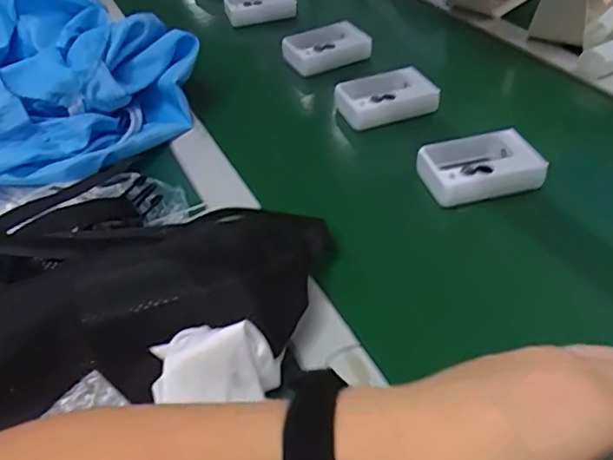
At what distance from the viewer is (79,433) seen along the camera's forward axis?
25.7cm

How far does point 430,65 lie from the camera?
0.817 meters

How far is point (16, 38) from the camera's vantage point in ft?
2.104

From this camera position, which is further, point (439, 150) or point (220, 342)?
point (439, 150)

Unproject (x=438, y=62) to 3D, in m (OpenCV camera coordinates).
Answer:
(0.186, -0.238, 0.814)

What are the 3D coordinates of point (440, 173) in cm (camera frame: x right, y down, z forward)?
(11.6, -4.9, 49.6)

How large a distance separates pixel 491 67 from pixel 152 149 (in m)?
0.535

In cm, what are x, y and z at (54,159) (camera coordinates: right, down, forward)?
(-22.4, -6.3, 51.1)

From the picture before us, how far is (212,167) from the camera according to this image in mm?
632

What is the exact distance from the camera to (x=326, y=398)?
0.239m

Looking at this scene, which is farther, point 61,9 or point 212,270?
point 61,9

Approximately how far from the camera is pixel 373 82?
626 mm

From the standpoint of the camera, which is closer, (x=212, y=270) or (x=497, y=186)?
(x=212, y=270)

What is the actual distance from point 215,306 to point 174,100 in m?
0.312

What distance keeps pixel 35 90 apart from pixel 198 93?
171 mm

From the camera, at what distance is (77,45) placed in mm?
592

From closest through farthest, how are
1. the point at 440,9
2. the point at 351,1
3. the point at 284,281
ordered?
the point at 284,281 → the point at 440,9 → the point at 351,1

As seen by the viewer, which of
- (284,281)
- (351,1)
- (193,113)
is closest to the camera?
(284,281)

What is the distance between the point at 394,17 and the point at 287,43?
252 mm

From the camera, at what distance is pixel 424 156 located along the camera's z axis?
0.520m

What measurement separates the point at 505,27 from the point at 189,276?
0.592 meters

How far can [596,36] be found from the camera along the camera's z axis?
65.4 centimetres

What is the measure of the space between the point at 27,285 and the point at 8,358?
0.045 metres
